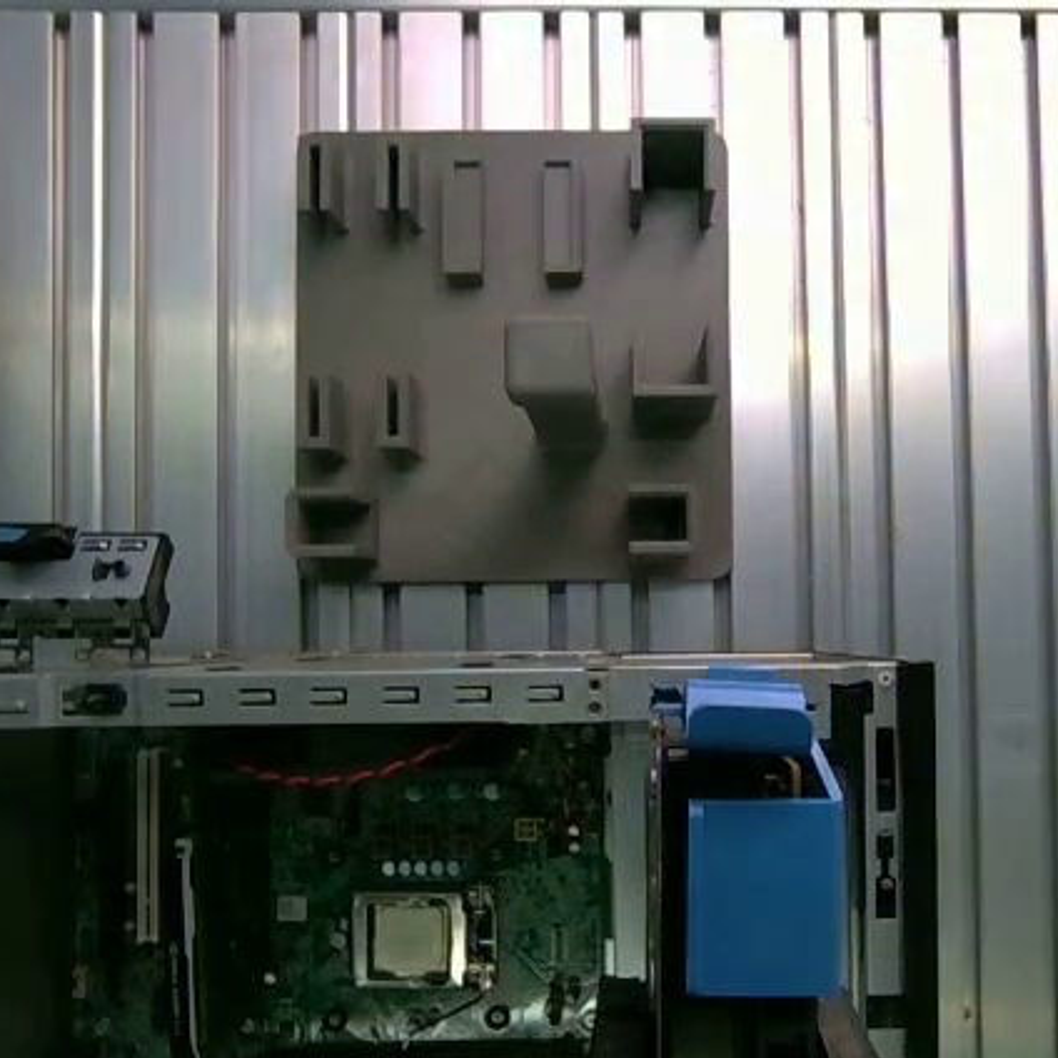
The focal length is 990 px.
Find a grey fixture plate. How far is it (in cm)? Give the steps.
Position in the image: (515, 293)
Edges: (504, 132), (510, 579)
Span in the image = √((510 − 504)² + (579 − 132)²) = 447 px
Actual span ≈ 21.4 cm
Distance from the camera = focal length × actual span / span in the image = 990 × 21.4 / 447 = 47.4 cm
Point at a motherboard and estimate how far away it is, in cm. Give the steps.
Position in the image: (350, 912)
Edges: (77, 965), (606, 951)
Span in the image = √((606 − 77)² + (965 − 951)²) = 529 px
Actual span ≈ 24.1 cm
Distance from the camera = focal length × actual span / span in the image = 990 × 24.1 / 529 = 45.1 cm
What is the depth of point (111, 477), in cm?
47.1
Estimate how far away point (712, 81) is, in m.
0.487
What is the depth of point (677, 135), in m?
0.444
